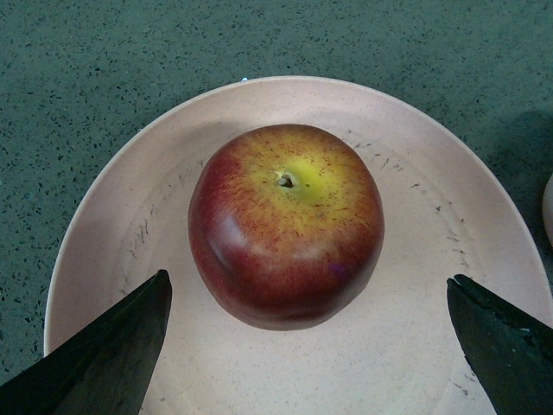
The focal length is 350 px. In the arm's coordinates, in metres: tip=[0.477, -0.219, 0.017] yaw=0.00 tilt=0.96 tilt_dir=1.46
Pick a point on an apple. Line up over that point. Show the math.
Apple: at (287, 218)
Going straight down, the gripper lands at: (300, 289)
Gap right in the image ≈ -0.006 m
Gap up in the image ≈ 0.022 m
Image right, in the arm's axes = (cos(yaw), sin(yaw)) = (cos(0.00), sin(0.00)) = (1.000, 0.000)
Image up, in the arm's axes = (-sin(yaw), cos(yaw)) = (0.000, 1.000)
Move = gap right * image right + gap up * image up = -0.006 * (1.000, 0.000) + 0.022 * (0.000, 1.000) = (-0.006, 0.022) m
Target = tip + move = (0.477, -0.219) + (-0.006, 0.022) = (0.471, -0.197) m
Length of the move = sqrt((-0.006)^2 + 0.022^2) = 0.023 m
Already lined up (within 0.02 m)? 0.023 >= 0.02, so no
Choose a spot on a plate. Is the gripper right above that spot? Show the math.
Plate: at (386, 356)
Going straight down, the gripper lands at: (300, 289)
Gap right in the image ≈ 0.058 m
Gap up in the image ≈ -0.016 m
Image right, in the arm's axes = (cos(yaw), sin(yaw)) = (cos(0.00), sin(0.00)) = (1.000, 0.000)
Image up, in the arm's axes = (-sin(yaw), cos(yaw)) = (0.000, 1.000)
Move = gap right * image right + gap up * image up = 0.058 * (1.000, 0.000) + (-0.016) * (0.000, 1.000) = (0.058, -0.016) m
Target = tip + move = (0.477, -0.219) + (0.058, -0.016) = (0.535, -0.235) m
Length of the move = sqrt(0.058^2 + (-0.016)^2) = 0.060 m
Lined up (within 0.02 m)? 0.060 >= 0.02, so no
